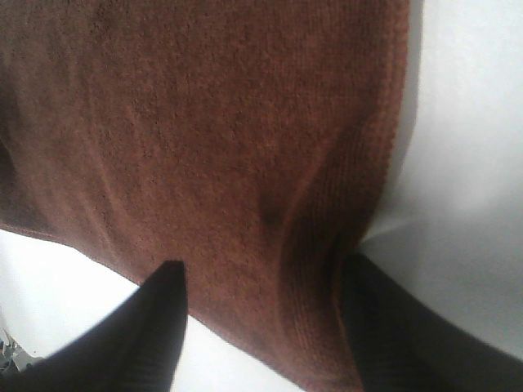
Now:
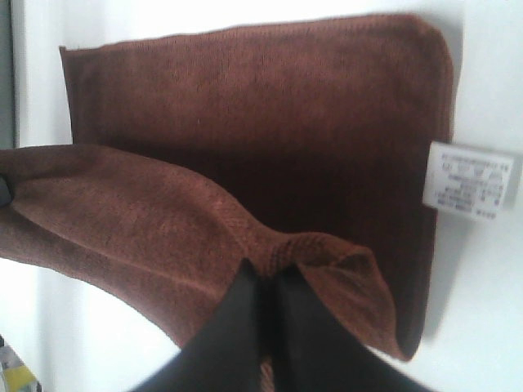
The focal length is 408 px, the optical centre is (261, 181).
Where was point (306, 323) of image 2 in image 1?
on the gripper
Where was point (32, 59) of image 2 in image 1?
out of view
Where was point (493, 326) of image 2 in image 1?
[445, 87]
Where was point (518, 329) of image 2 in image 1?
[490, 77]
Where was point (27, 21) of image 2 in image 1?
out of view
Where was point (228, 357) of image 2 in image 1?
on the gripper
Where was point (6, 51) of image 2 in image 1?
out of view
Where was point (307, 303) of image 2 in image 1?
on the gripper
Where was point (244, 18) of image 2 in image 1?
out of view
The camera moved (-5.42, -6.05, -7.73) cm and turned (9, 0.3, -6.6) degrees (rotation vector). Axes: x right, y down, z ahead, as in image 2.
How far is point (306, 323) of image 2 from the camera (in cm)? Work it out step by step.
Match in image 1: it moves with the camera, so can't triangulate
Depth by eye ≈ 8.1 cm
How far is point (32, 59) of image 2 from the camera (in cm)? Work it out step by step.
Match in image 1: out of view, so can't triangulate
Depth by eye ≈ 43.5 cm
